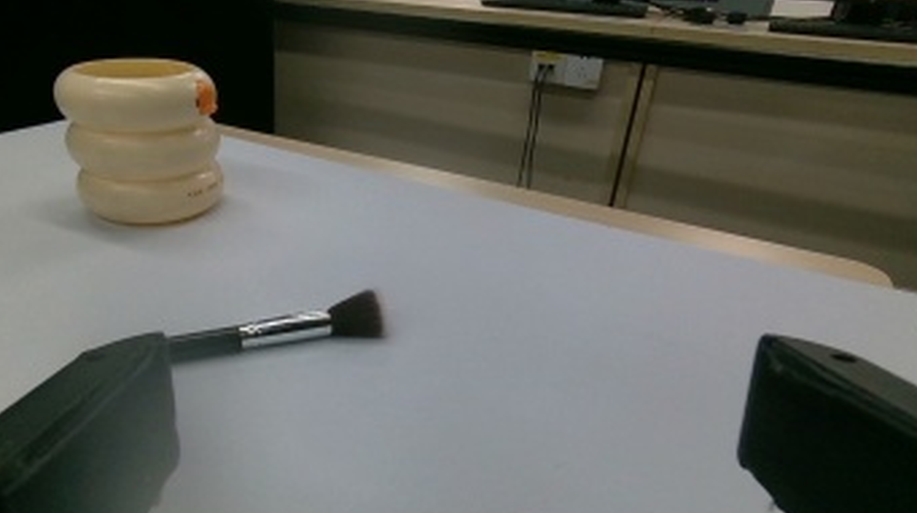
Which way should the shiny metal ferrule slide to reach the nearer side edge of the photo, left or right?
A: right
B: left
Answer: B
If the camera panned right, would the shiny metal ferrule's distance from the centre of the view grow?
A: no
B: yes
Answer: B
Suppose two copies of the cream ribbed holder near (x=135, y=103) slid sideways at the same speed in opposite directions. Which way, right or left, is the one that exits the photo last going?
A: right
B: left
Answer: A
